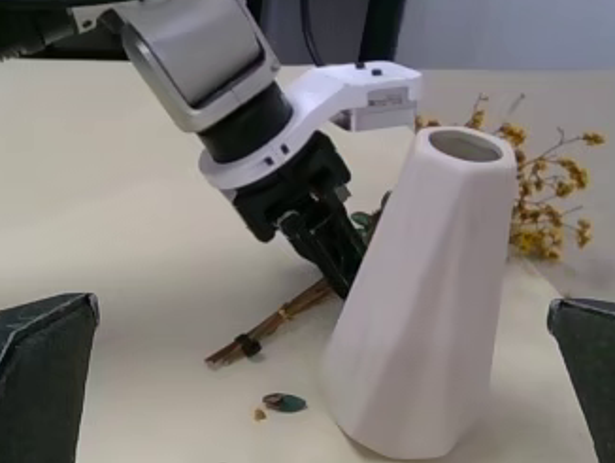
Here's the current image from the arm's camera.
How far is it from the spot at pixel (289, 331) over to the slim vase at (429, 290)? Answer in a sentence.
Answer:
Going straight from the spot at pixel (289, 331) to the slim vase at (429, 290) covers 132 mm.
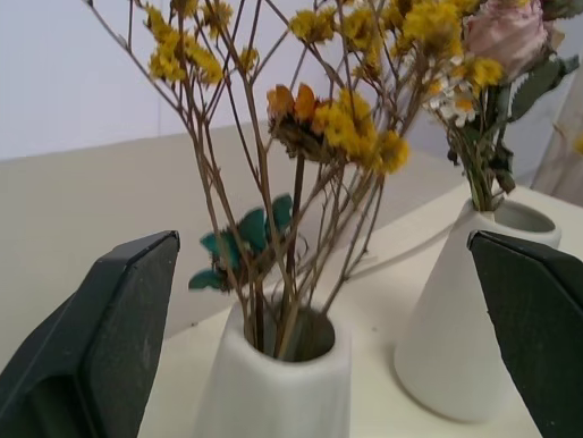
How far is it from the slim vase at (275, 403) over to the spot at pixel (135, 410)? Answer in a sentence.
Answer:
Going straight from the slim vase at (275, 403) to the spot at pixel (135, 410) covers 82 mm.
